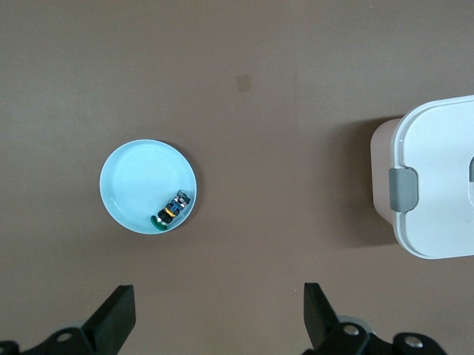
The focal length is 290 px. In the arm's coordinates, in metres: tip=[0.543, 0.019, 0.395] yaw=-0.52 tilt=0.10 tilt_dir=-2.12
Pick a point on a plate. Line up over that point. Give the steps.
Plate: at (144, 174)
Where the gripper would land: (234, 173)
Gap right in the picture ≈ -0.177 m
Gap up in the picture ≈ 0.003 m
Picture right, in the arm's axes = (cos(yaw), sin(yaw)) = (cos(-0.52), sin(-0.52)) = (0.868, -0.497)
Picture up, in the arm's axes = (-sin(yaw), cos(yaw)) = (0.497, 0.868)
Move = gap right × picture right + gap up × picture up = -0.177 × (0.868, -0.497) + 0.003 × (0.497, 0.868) = (-0.152, 0.091) m
Goal = tip + move = (0.543, 0.019) + (-0.152, 0.091) = (0.391, 0.110) m
Length of the move = √((-0.152)² + 0.091²) = 0.177 m
Lined up before the move (within 0.02 m)? 0.177 ≥ 0.02, so no
